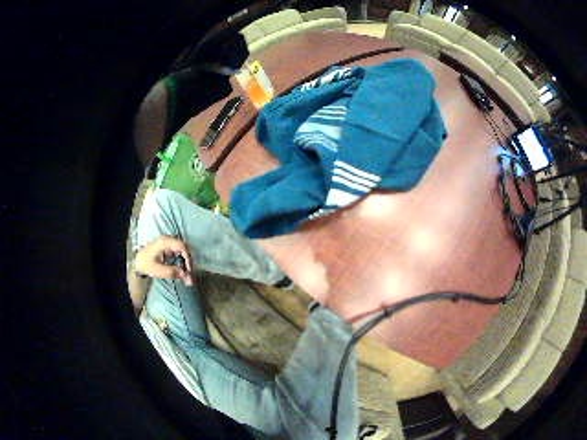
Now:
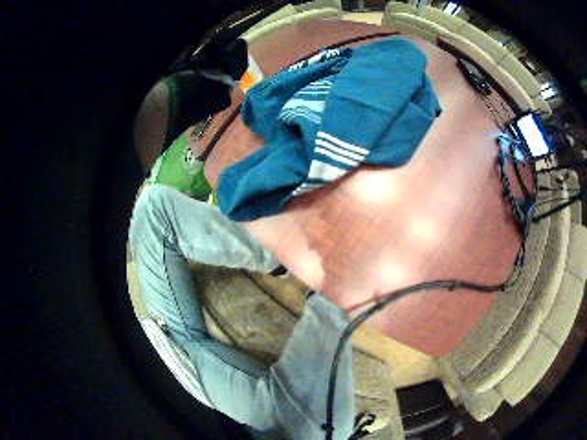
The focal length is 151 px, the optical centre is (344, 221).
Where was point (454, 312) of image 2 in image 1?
[455, 324]
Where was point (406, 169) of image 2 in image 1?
[413, 193]
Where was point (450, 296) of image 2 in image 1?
[453, 308]
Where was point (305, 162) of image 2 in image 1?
[322, 188]
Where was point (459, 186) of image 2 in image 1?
[462, 207]
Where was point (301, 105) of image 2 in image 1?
[317, 130]
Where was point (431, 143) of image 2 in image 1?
[437, 167]
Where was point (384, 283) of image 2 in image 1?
[388, 296]
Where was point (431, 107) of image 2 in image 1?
[439, 133]
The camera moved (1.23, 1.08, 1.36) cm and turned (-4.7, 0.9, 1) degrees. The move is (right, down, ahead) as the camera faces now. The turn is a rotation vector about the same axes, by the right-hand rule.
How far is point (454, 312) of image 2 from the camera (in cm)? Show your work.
Match in image 1: (455, 324)
Lens distortion: too large to triangulate
Depth by eye ≈ 16.4 cm
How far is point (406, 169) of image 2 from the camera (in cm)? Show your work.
Match in image 1: (413, 193)
Lens distortion: too large to triangulate
Depth by eye ≈ 17.3 cm
